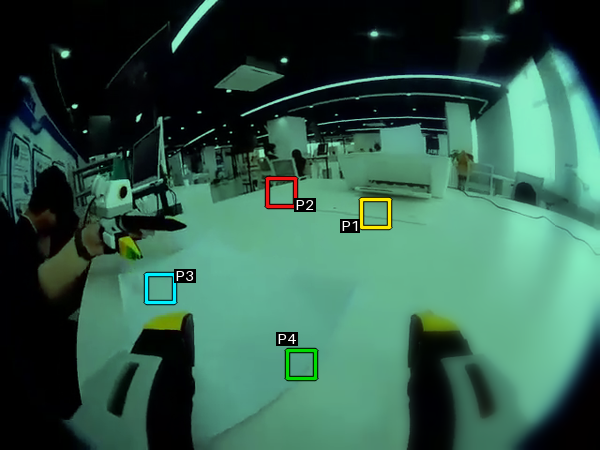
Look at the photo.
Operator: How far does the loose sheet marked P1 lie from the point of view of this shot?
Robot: around 446 mm
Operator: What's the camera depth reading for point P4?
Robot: around 119 mm
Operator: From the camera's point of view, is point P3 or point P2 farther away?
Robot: point P2
